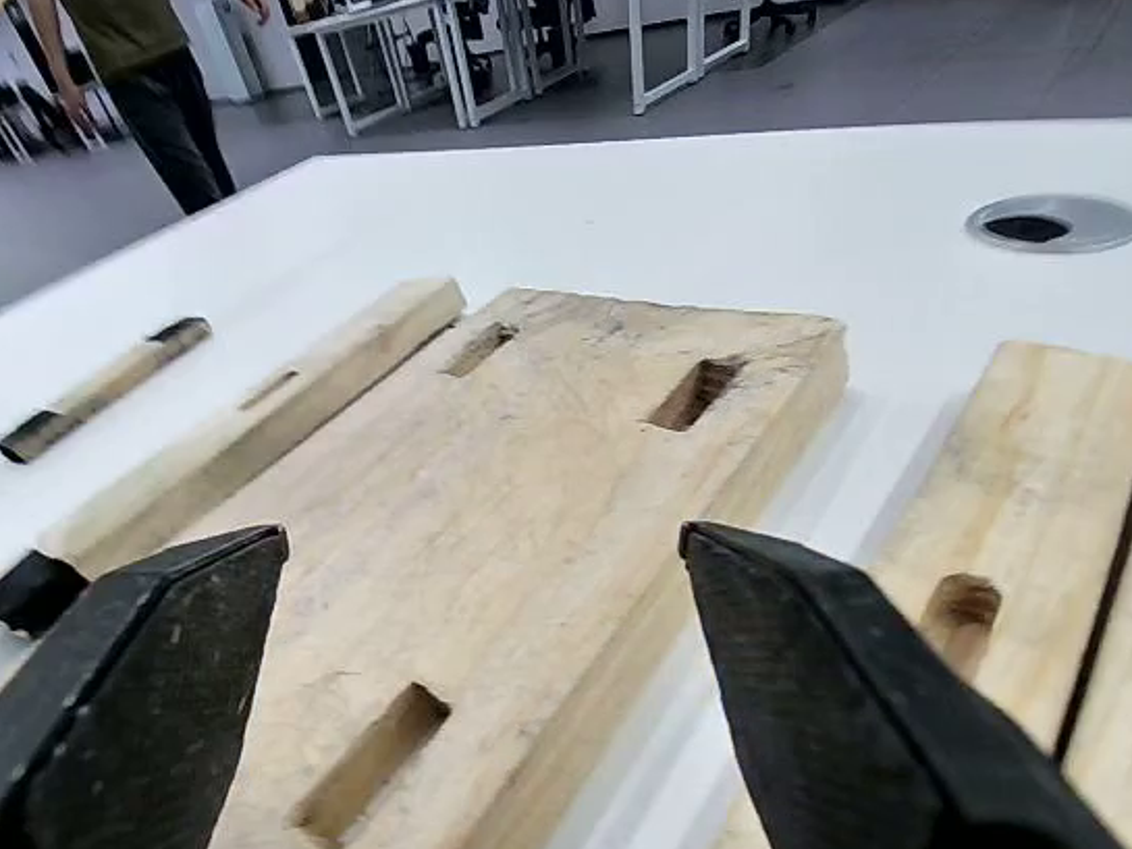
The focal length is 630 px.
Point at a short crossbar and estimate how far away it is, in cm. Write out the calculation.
Pixel: (100, 380)
Opposite edges: (7, 455), (203, 318)
Apparent size = √((203 - 7)² + (455 - 318)²) = 239 px
Real size ≈ 13.7 cm
Distance from the camera = focal length · real size / apparent size = 630 · 13.7 / 239 = 36.1 cm
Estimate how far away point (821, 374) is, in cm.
19.3
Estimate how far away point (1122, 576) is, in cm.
13.1
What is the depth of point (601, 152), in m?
0.481
